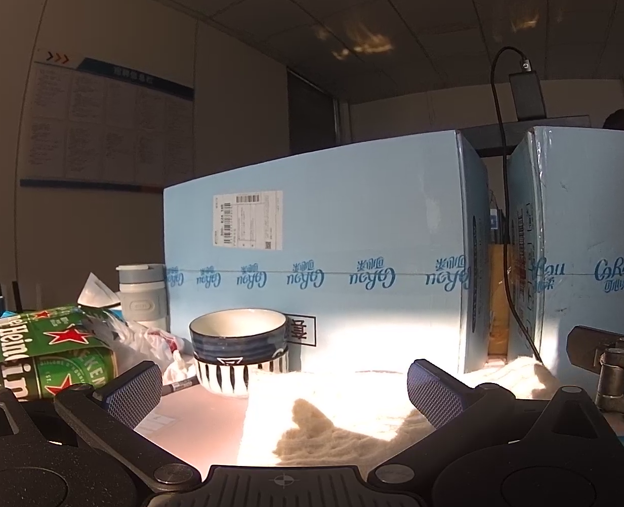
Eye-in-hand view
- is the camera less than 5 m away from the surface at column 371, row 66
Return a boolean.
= True
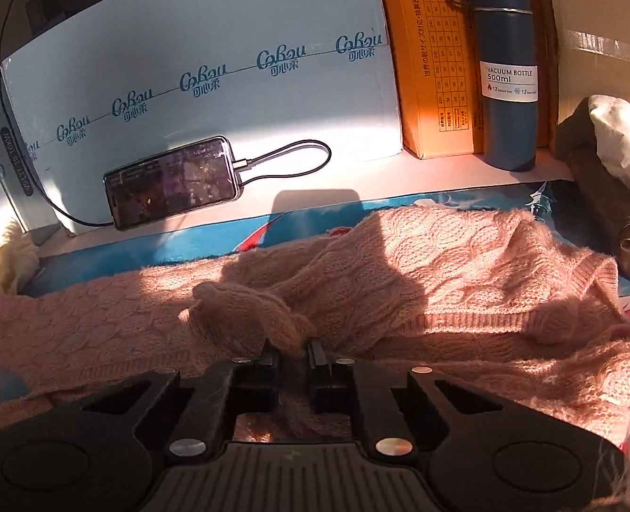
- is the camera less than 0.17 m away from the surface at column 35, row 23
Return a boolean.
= False
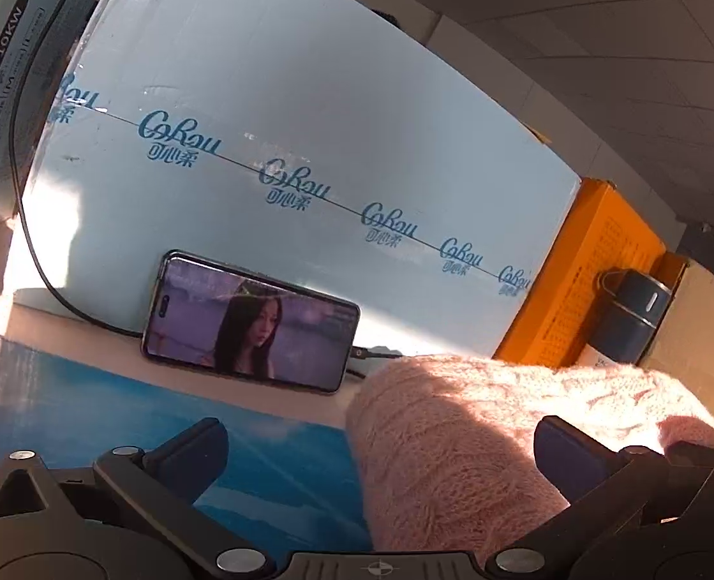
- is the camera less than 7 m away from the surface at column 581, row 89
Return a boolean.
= True
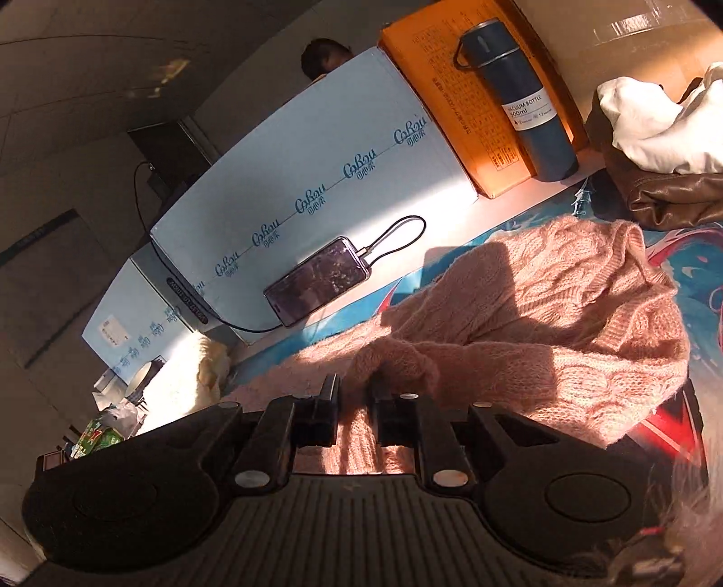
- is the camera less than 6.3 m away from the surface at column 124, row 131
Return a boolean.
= True
